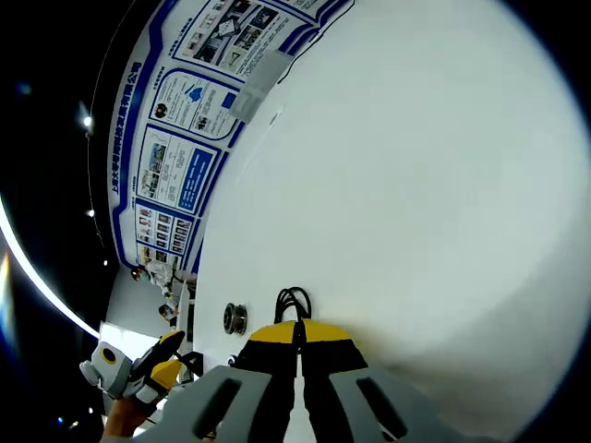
### I need to know if pixel (200, 91) is closer than 1 m to the camera.
Nope

### between pixel (291, 166) and pixel (388, 231) which is further from camera
pixel (291, 166)

### I want the one farther from the camera, pixel (367, 144) or pixel (193, 183).
pixel (193, 183)

### Taking depth into account, what's the distance between pixel (193, 183) and pixel (367, 144)? Answer in m.
2.67

